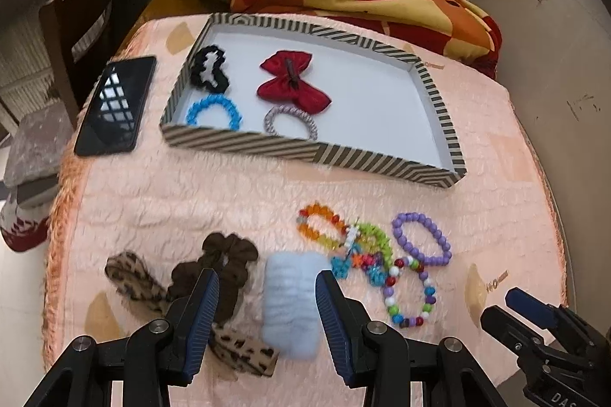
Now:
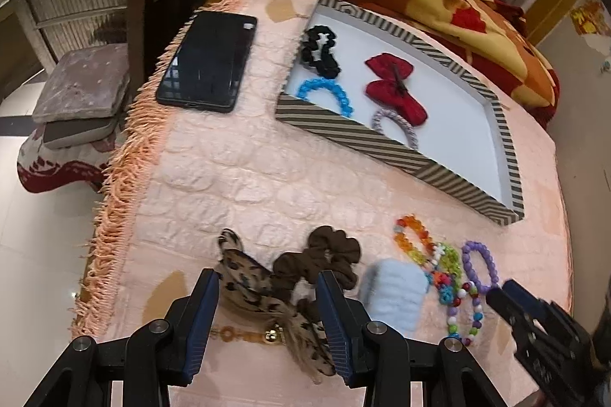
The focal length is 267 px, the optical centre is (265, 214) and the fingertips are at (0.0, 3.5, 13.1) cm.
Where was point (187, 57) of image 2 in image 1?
[97, 110]
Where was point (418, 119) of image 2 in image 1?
[317, 106]
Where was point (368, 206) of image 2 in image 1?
[265, 204]
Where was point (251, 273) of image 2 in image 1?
[136, 284]
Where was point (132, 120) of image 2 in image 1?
[61, 175]
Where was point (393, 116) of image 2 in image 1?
[288, 110]
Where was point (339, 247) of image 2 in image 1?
[230, 249]
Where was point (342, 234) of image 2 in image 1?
[234, 236]
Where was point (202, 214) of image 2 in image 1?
[115, 242]
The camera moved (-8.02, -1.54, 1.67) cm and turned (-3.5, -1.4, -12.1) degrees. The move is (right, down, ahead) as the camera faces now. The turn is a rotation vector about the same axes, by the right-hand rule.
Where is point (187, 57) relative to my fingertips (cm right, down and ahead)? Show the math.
In image 1: (97, 110)
Lens distortion: too large to triangulate
Depth by eye ≈ 22.7 cm
Right of the camera ≈ -7.8 cm
Down from the camera ≈ -15.8 cm
Offset = (right, down, depth) - fingertips = (-7.8, -15.8, 22.7) - (0.0, 3.5, 13.1) = (-7.8, -19.3, 9.6) cm
Is that point where the fingertips would close? no
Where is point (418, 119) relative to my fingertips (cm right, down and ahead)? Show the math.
In image 1: (317, 106)
Lens distortion: too large to triangulate
Depth by eye ≈ 24.9 cm
Right of the camera ≈ 17.0 cm
Down from the camera ≈ -10.5 cm
Offset = (right, down, depth) - fingertips = (17.0, -10.5, 24.9) - (0.0, 3.5, 13.1) = (17.0, -14.0, 11.8) cm
Is that point where the fingertips would close? no
